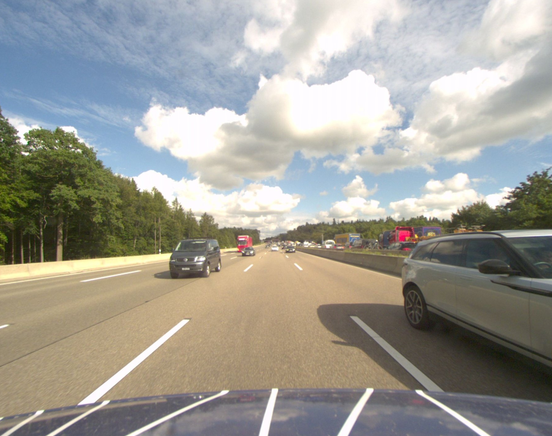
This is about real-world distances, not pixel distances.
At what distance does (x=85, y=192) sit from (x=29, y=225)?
14.1m

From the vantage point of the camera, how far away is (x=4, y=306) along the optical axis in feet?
27.8

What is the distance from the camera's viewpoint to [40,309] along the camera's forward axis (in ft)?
25.7

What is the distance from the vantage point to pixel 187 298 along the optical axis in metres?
8.96

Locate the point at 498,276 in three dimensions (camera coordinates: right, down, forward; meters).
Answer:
(3.35, 0.90, 4.18)

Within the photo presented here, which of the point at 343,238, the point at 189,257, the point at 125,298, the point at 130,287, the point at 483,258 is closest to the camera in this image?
the point at 483,258

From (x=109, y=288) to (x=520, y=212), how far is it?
5047cm

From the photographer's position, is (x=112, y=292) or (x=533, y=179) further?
(x=533, y=179)

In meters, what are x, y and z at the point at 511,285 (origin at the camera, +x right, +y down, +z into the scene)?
(3.20, 0.93, 3.75)

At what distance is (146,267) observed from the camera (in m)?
23.0

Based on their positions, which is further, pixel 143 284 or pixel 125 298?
pixel 143 284

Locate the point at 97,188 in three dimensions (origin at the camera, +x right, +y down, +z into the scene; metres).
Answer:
(-28.79, -4.46, 45.96)

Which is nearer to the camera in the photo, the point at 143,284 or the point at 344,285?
the point at 344,285

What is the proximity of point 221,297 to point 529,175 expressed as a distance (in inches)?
2087

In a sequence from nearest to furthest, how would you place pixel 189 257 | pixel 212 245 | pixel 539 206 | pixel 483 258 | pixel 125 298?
1. pixel 483 258
2. pixel 125 298
3. pixel 189 257
4. pixel 212 245
5. pixel 539 206

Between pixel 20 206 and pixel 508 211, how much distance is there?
78.4m

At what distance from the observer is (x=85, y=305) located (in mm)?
8225

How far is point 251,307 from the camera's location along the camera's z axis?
24.5ft

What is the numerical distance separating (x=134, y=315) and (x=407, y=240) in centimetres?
3578

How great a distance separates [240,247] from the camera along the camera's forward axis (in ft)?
221

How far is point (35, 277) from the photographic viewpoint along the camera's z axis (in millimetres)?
16251

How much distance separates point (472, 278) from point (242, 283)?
942 centimetres

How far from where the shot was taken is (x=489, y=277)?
13.5ft
